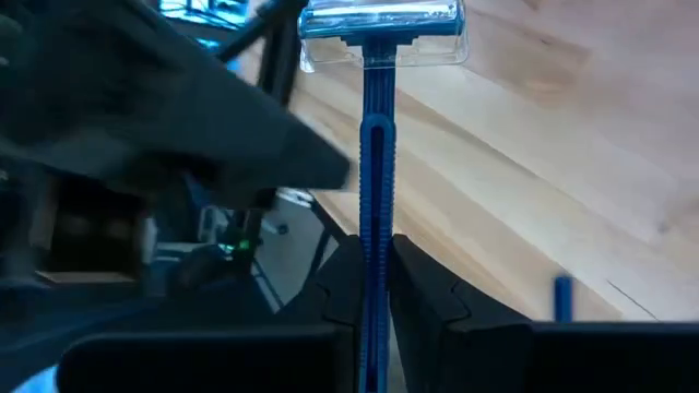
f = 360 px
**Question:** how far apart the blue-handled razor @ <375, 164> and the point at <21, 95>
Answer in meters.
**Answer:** Roughly 0.096 m.

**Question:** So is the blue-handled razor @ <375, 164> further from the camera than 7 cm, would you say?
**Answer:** Yes.

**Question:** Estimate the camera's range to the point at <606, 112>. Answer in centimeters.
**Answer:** Roughly 22.3 cm.

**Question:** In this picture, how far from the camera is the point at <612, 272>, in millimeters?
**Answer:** Roughly 230 mm.

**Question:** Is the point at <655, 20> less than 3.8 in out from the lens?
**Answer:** No.

